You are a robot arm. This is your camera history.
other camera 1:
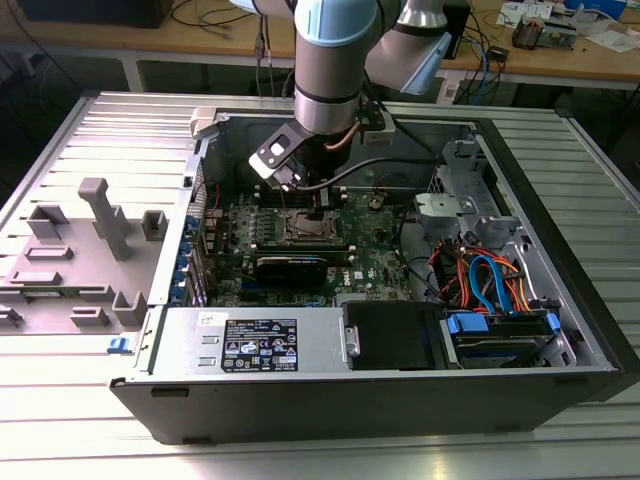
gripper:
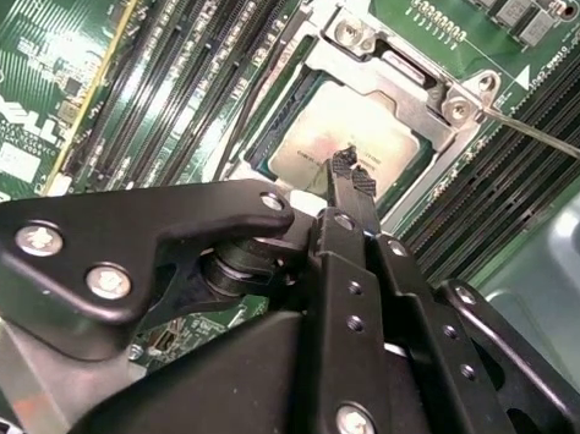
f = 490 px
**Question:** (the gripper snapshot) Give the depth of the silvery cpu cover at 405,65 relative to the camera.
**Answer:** ~15.5 centimeters

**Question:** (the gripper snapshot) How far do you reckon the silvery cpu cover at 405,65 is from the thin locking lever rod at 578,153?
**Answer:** ~5.9 centimeters

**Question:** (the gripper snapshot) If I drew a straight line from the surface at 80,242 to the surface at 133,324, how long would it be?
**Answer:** ~1.6 centimeters

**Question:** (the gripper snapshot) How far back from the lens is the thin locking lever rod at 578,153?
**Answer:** ~12.4 centimeters

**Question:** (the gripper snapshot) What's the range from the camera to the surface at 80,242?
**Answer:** ~7.6 centimeters

